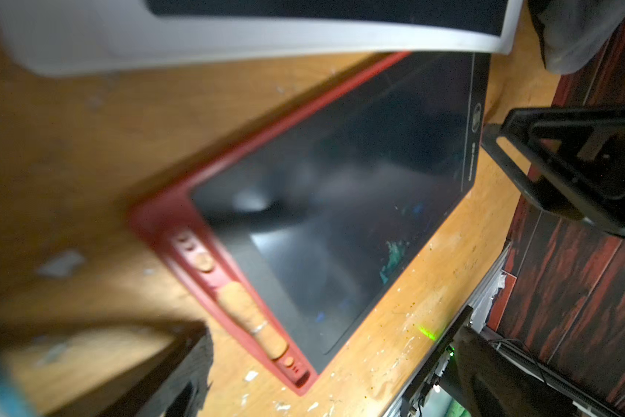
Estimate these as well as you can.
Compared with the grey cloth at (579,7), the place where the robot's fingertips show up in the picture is lower.
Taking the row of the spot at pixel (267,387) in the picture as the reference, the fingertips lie above it.
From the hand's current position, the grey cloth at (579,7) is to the right.
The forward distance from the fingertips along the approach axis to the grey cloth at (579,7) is 8 inches.
